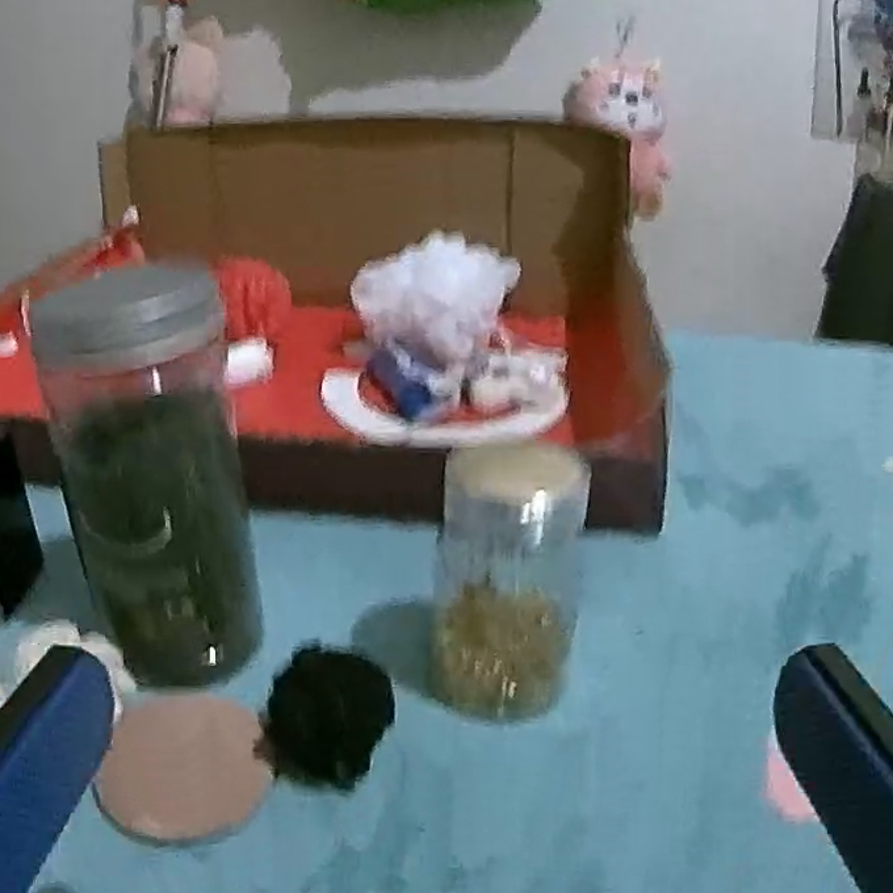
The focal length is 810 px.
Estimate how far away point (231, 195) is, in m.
0.54
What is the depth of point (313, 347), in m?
0.49
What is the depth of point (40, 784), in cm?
8.2
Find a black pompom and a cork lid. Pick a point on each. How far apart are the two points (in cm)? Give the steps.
Black pompom: at (328, 709), depth ≈ 20.4 cm
Cork lid: at (520, 469), depth ≈ 22.0 cm
Gap across the image ≈ 8.2 cm
Depth gap = 22.0 - 20.4 = 1.6 cm
Straight-line distance = √(gap across the image² + depth gap²) = √(8.2² + 1.6²) = 8.4 cm
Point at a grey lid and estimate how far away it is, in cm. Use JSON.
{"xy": [130, 318], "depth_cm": 19.2}
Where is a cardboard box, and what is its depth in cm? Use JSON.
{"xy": [567, 244], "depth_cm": 52.4}
